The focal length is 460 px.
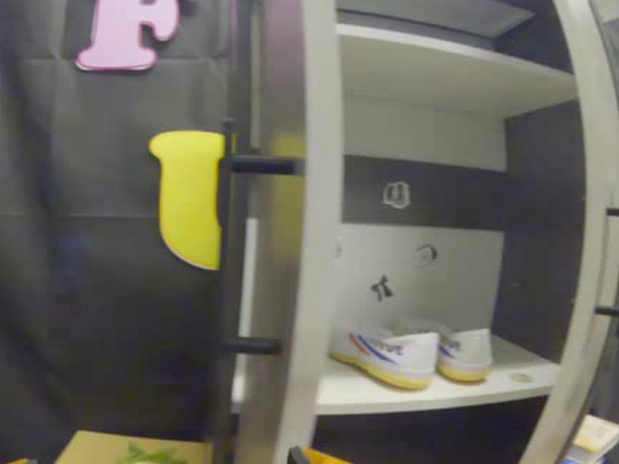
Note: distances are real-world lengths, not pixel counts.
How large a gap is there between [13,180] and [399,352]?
3.135ft

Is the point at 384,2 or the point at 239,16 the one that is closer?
the point at 239,16

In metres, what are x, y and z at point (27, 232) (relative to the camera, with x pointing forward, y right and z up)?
(0.941, -0.672, 0.000)

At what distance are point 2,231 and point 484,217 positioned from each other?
1103 millimetres

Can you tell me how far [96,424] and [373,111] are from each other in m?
1.114

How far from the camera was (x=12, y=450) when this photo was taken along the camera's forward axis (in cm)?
91.3

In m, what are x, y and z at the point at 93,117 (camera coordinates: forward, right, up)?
(0.986, -0.512, 0.327)

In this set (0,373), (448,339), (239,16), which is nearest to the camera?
(239,16)

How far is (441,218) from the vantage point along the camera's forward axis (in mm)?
868

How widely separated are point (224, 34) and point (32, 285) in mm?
885

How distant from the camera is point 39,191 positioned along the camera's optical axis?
96.6 centimetres

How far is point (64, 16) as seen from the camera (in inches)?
37.44

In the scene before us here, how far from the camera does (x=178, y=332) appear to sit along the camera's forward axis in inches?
41.60

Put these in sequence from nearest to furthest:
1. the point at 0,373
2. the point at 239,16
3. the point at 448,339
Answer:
the point at 239,16, the point at 448,339, the point at 0,373

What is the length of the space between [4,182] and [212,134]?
536 mm

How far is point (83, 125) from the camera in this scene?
980mm

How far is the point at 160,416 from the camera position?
42.21 inches

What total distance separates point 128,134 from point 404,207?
2.184 ft

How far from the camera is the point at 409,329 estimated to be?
2.532 ft

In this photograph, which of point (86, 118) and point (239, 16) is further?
point (86, 118)

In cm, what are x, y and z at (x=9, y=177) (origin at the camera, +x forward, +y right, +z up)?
(91.7, -71.5, 16.0)

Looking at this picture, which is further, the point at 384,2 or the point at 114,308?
the point at 114,308

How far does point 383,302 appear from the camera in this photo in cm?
86.7
